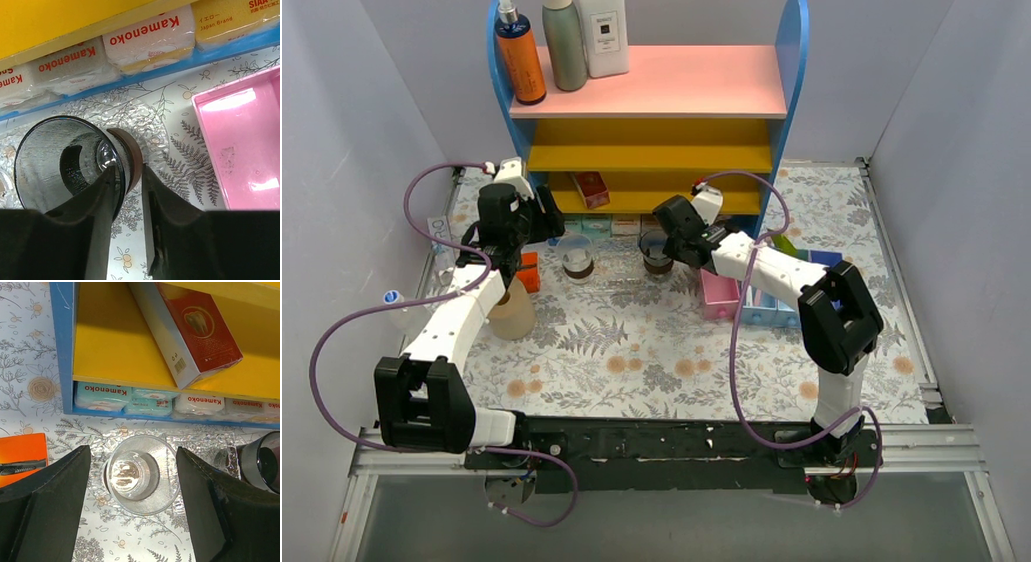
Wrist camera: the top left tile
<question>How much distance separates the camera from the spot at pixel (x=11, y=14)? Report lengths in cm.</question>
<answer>11cm</answer>
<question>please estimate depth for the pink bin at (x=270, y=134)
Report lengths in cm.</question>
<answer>21cm</answer>
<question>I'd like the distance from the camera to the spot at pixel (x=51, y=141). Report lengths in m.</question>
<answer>0.17m</answer>
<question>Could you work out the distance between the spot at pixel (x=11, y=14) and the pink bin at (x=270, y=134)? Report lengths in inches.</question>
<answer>9in</answer>
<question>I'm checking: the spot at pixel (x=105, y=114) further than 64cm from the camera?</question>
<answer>no</answer>
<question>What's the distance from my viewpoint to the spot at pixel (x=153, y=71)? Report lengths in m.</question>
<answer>0.23m</answer>
